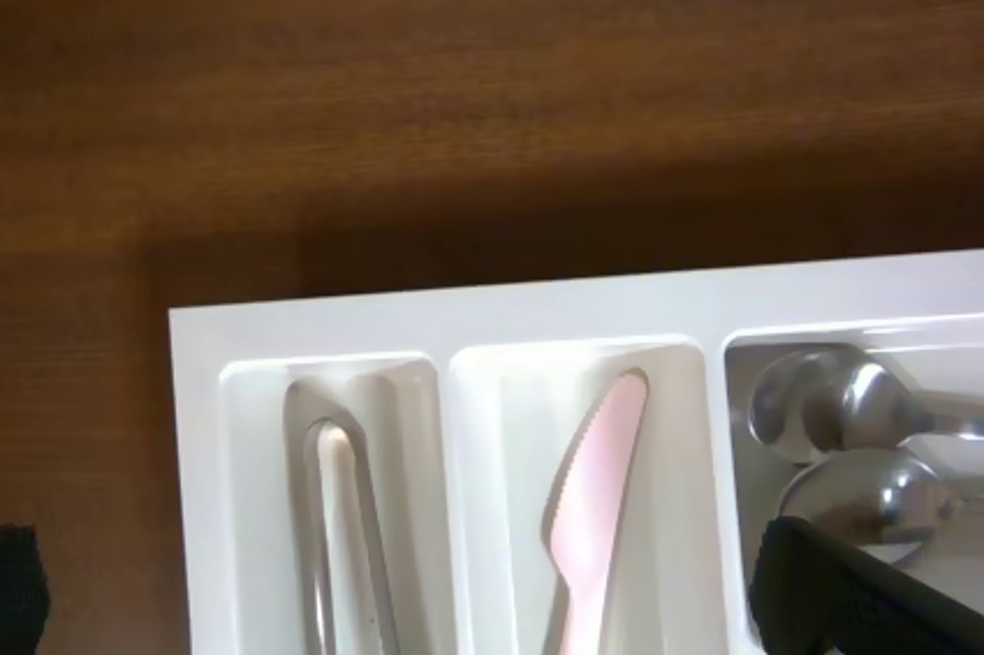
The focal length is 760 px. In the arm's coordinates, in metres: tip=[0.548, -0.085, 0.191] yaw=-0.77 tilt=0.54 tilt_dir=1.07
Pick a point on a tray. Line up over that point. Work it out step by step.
Tray: at (466, 371)
Going straight down, the gripper lands at: (481, 420)
Error right in the picture ≈ -0.004 m
Error up in the picture ≈ 0.018 m
Picture right, in the arm's axes = (cos(yaw), sin(yaw)) = (cos(-0.77), sin(-0.77)) = (0.718, -0.696)
Picture up, in the arm's axes = (-sin(yaw), cos(yaw)) = (0.696, 0.718)
Move = error right × picture right + error up × picture up = -0.004 × (0.718, -0.696) + 0.018 × (0.696, 0.718) = (0.010, 0.016) m
New position = tip + move = (0.548, -0.085) + (0.010, 0.016) = (0.558, -0.069) m
Length of the move = √(0.010² + 0.016²) = 0.019 m
Lined up before the move (within 0.02 m)? 0.019 < 0.02, so yes
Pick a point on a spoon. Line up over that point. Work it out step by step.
Spoon: at (832, 401)
Going straight down, the gripper lands at: (481, 420)
Error right in the picture ≈ 0.120 m
Error up in the picture ≈ 0.009 m
Picture right, in the arm's axes = (cos(yaw), sin(yaw)) = (cos(-0.77), sin(-0.77)) = (0.718, -0.696)
Picture up, in the arm's axes = (-sin(yaw), cos(yaw)) = (0.696, 0.718)
Move = error right × picture right + error up × picture up = 0.120 × (0.718, -0.696) + 0.009 × (0.696, 0.718) = (0.092, -0.077) m
New position = tip + move = (0.548, -0.085) + (0.092, -0.077) = (0.640, -0.162) m
Length of the move = √(0.092² + (-0.077)²) = 0.120 m
Lined up before the move (within 0.02 m)? 0.120 ≥ 0.02, so no
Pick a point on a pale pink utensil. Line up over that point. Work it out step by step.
Pale pink utensil: at (591, 501)
Going straight down, the gripper lands at: (481, 420)
Error right in the picture ≈ 0.040 m
Error up in the picture ≈ -0.030 m
Picture right, in the arm's axes = (cos(yaw), sin(yaw)) = (cos(-0.77), sin(-0.77)) = (0.718, -0.696)
Picture up, in the arm's axes = (-sin(yaw), cos(yaw)) = (0.696, 0.718)
Move = error right × picture right + error up × picture up = 0.040 × (0.718, -0.696) + (-0.030) × (0.696, 0.718) = (0.008, -0.049) m
New position = tip + move = (0.548, -0.085) + (0.008, -0.049) = (0.556, -0.134) m
Length of the move = √(0.008² + (-0.049)²) = 0.050 m
Lined up before the move (within 0.02 m)? 0.050 ≥ 0.02, so no
